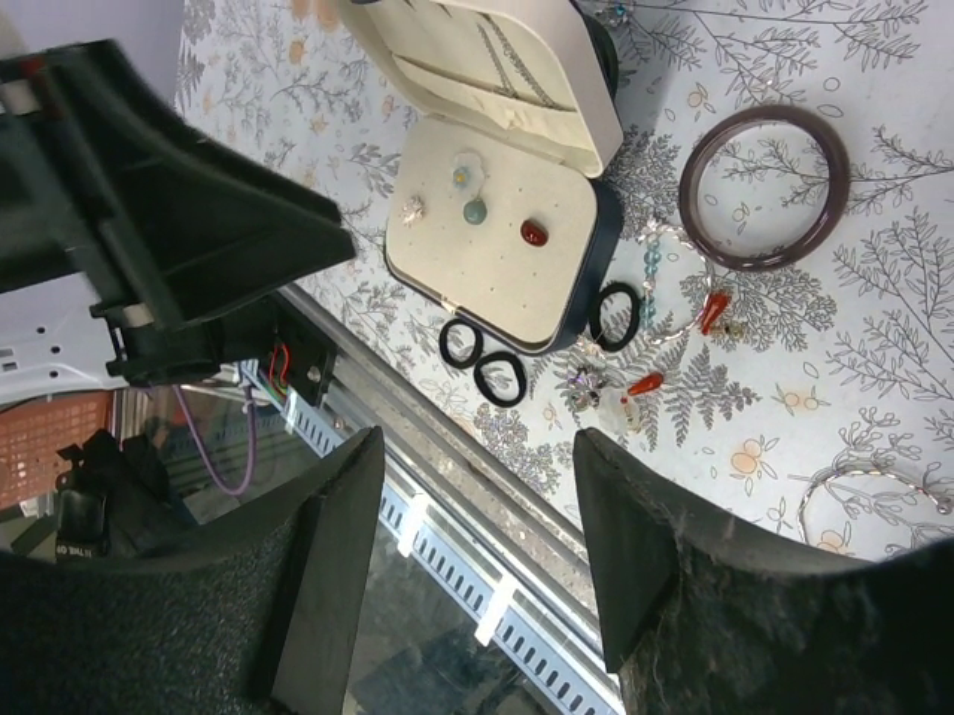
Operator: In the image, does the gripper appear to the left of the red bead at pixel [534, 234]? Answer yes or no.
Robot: Yes
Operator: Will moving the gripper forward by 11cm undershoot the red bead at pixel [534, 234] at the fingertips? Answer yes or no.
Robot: Yes
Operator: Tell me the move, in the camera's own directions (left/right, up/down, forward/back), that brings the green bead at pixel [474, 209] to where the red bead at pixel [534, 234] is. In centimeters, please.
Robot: 3.4cm right, 2.0cm down and 2.3cm back
